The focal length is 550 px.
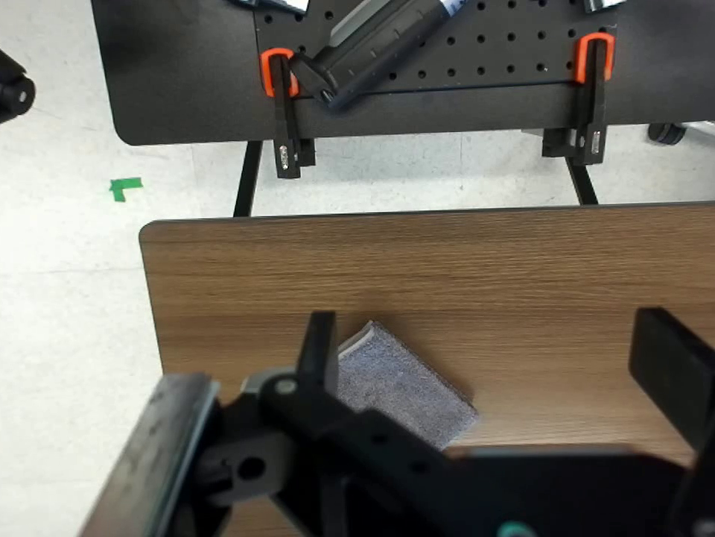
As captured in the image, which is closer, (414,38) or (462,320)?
(414,38)

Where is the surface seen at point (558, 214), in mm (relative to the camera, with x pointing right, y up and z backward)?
(208, 56, -553)

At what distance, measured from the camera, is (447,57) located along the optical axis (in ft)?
1.552

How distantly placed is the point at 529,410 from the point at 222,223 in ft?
1.333

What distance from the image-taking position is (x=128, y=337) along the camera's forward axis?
142.8cm

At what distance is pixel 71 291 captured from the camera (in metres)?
1.400

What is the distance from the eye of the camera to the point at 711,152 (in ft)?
3.783

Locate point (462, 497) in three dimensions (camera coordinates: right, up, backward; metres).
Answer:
(0.014, -0.031, -0.074)

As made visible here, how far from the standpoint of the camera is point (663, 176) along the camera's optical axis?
118.1 cm

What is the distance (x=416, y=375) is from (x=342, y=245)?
0.162m

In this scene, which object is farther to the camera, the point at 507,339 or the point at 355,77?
the point at 507,339

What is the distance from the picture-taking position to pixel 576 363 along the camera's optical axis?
60.5cm

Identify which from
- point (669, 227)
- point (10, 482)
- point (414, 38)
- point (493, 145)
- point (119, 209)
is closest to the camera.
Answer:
point (414, 38)

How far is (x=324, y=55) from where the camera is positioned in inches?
18.21

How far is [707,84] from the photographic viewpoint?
18.61 inches

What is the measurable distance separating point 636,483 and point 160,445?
0.262 ft

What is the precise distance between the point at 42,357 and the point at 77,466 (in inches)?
13.40

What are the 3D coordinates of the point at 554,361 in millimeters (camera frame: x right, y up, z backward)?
(224, -105, -605)

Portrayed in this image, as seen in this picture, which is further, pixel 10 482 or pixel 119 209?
pixel 10 482

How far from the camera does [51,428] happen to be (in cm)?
153.7

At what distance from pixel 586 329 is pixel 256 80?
1.402 ft

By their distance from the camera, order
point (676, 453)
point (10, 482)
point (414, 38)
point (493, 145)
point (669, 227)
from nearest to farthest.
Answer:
point (414, 38)
point (669, 227)
point (676, 453)
point (493, 145)
point (10, 482)

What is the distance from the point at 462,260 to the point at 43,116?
1.110 m
